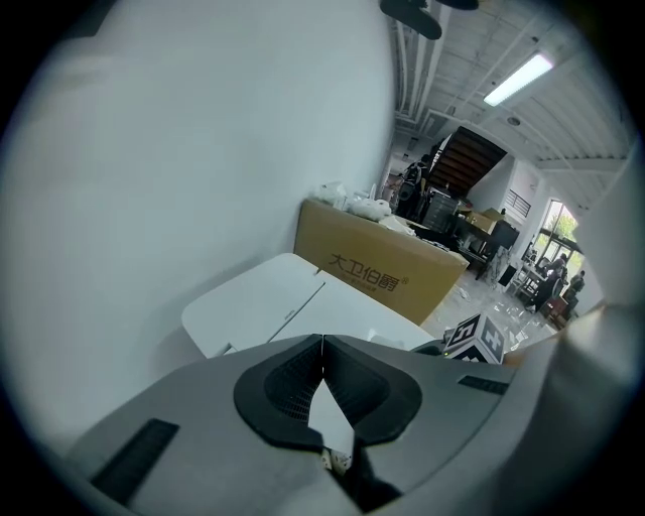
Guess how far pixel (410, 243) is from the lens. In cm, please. Estimated at 57.4 cm.
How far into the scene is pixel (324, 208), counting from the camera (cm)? Maybe 68.3 cm.
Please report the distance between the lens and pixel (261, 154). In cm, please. Maybe 40.9 cm.
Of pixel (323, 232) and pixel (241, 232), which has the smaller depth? Pixel (241, 232) is nearer the lens.
